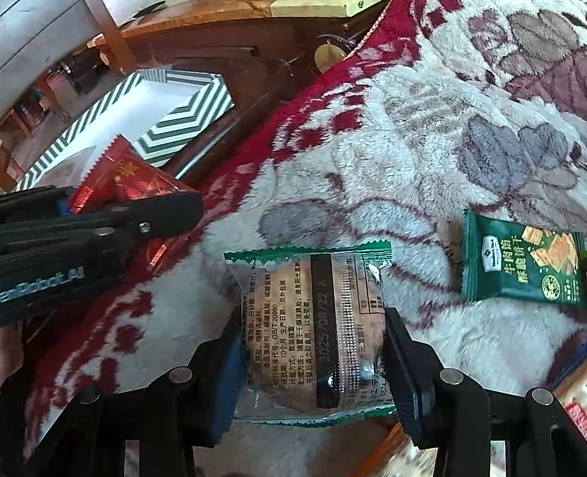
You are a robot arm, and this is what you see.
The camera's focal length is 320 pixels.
(1) How far back from the lens is the point at (x=544, y=117) in centimeters?
Solution: ~20.9 cm.
(2) Which is more close to camera, the point at (x=554, y=251) or the point at (x=462, y=155)?
Solution: The point at (x=554, y=251).
(3) Between the point at (x=110, y=25) and the point at (x=462, y=155), what's the distance in centimeters?
Solution: ~58.5 cm.
(4) Give me the depth of the point at (x=365, y=122). Measure in centimeters.
Solution: ~24.0 cm.
(5) how far away is the point at (x=287, y=455) from the camera in this shot
Measure in centimeters.
Solution: ~13.1 cm.
(6) How far are the point at (x=287, y=455) and the point at (x=544, y=117) from each other in centimeters?
Solution: ~32.7 cm.
